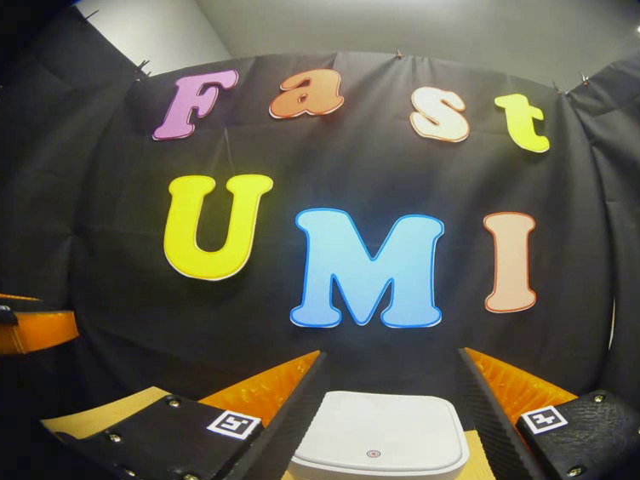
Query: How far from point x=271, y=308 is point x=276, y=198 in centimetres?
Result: About 27.6 cm
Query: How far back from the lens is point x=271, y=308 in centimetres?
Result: About 57.8 cm
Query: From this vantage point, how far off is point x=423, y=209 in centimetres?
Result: About 58.3 cm
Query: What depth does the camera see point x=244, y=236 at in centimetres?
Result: About 60.6 cm
